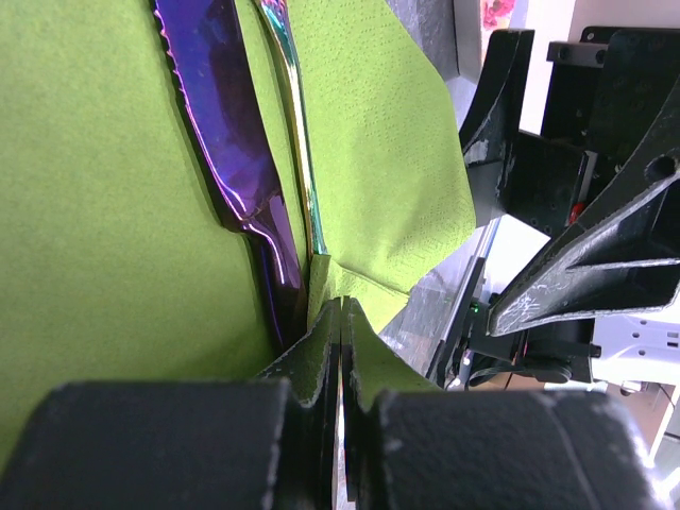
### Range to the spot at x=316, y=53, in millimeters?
115 millimeters, roughly.

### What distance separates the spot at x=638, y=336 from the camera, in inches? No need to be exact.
Looks like 16 inches.

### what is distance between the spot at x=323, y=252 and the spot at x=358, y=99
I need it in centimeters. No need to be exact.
Roughly 5 centimeters in a straight line.

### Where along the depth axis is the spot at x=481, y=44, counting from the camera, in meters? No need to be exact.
It's 0.25 meters away.

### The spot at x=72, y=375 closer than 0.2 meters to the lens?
Yes.

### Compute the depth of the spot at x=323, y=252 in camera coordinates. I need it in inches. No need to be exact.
Roughly 5 inches from the viewpoint.

